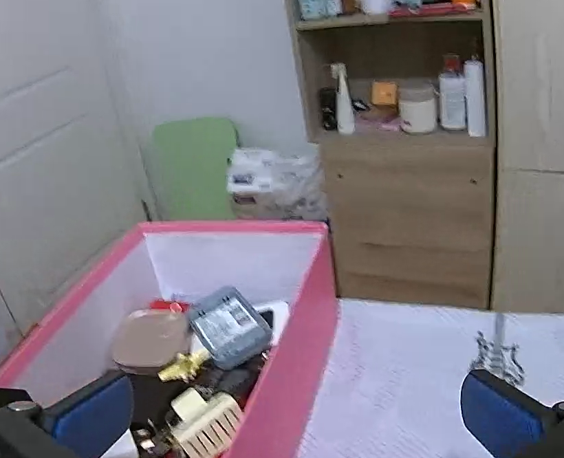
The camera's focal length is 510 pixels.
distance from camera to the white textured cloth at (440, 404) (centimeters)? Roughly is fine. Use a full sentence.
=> The depth of the white textured cloth at (440, 404) is 39 centimeters.
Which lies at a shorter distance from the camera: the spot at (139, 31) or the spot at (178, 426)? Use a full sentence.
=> Comparing how far the spot at (139, 31) and the spot at (178, 426) are from the camera, the nearer is the spot at (178, 426).
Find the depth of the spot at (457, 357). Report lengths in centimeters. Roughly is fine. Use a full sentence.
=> Measured from the camera, the spot at (457, 357) is 44 centimeters away.
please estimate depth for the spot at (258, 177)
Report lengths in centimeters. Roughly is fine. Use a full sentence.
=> Looking through the camera, the spot at (258, 177) is about 161 centimeters away.
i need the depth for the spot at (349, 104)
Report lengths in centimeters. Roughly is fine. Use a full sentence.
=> The depth of the spot at (349, 104) is 135 centimeters.
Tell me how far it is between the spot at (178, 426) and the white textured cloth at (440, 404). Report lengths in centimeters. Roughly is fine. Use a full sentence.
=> The Euclidean distance from the spot at (178, 426) to the white textured cloth at (440, 404) measures 21 centimeters.
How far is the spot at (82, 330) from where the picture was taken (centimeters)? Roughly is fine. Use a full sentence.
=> The range from the camera to the spot at (82, 330) is 44 centimeters.
